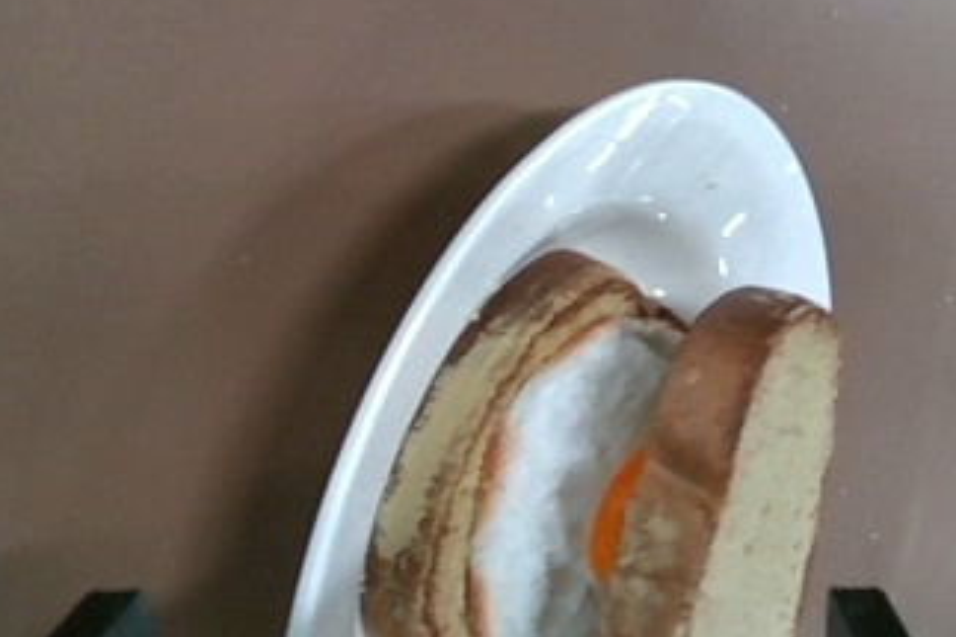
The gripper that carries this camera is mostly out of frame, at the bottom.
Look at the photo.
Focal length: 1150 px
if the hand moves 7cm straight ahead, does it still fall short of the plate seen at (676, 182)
yep
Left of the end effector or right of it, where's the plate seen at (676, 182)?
For alignment with the plate seen at (676, 182), the direction of travel is right.
